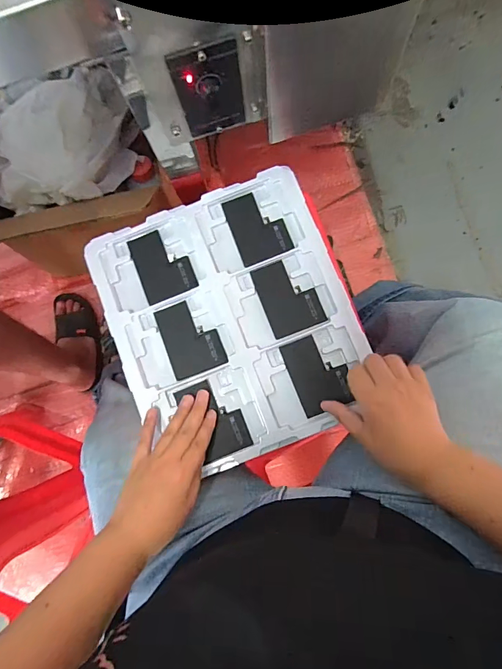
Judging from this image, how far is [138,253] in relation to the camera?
483 mm

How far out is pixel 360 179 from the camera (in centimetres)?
99.2

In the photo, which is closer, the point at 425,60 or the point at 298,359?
the point at 298,359

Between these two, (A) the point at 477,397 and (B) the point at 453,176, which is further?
(B) the point at 453,176

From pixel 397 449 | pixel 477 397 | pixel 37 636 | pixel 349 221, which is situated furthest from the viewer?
pixel 349 221

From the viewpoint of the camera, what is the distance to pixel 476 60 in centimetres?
101.4

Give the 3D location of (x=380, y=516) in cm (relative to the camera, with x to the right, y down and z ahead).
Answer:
(10.3, 14.4, 30.3)

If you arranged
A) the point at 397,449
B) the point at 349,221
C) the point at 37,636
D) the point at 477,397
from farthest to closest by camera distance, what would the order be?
the point at 349,221, the point at 477,397, the point at 397,449, the point at 37,636

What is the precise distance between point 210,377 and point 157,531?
17.1 cm

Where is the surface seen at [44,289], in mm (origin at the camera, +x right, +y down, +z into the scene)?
(-513, -112, 949)

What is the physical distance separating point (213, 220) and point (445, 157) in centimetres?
80.8

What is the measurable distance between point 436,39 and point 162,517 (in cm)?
130.6

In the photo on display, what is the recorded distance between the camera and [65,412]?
0.979 m

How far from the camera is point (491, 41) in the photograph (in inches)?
39.56

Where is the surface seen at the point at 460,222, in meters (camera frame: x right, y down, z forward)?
(0.533, -0.285, 0.970)

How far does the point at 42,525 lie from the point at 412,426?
614mm

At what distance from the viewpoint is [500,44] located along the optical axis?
1002 millimetres

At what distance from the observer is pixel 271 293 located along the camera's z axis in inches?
18.39

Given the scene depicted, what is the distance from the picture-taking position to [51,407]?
0.977 m

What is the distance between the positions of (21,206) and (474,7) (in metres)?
1.242

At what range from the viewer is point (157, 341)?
0.467 m

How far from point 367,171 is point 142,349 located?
0.819 m

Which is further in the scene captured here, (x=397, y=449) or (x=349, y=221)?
(x=349, y=221)
